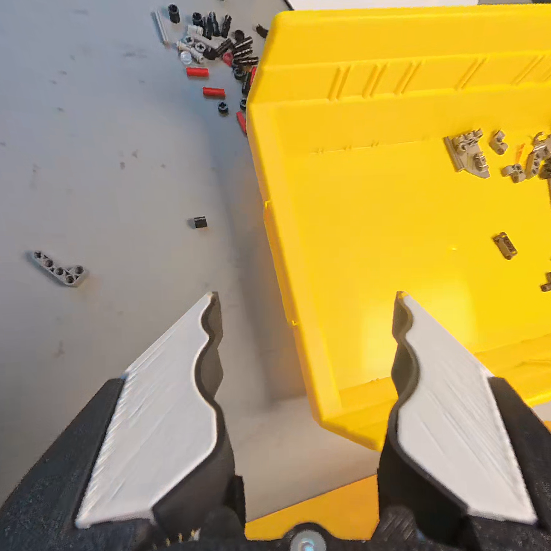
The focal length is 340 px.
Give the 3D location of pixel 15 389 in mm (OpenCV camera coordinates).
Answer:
(-163, 76, 230)

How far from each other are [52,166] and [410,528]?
0.30 m

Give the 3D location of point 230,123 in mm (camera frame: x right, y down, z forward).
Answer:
(-30, -111, 287)

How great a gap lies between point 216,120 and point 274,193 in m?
0.10

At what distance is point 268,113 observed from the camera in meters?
0.23

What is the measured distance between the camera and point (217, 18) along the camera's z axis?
30.6 centimetres

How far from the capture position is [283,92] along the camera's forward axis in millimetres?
224

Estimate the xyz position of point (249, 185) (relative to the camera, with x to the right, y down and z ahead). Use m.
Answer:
(-0.016, -0.064, 0.277)

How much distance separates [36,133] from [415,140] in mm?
278

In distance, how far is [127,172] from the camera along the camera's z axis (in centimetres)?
27.1

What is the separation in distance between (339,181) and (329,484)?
23.0cm

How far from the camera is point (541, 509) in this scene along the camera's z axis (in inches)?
1.97

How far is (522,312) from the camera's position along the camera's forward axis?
269 mm

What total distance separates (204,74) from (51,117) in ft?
0.36

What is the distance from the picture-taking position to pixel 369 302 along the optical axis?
0.850 feet

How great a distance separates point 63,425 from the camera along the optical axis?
227 mm

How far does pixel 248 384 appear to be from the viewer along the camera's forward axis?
241mm
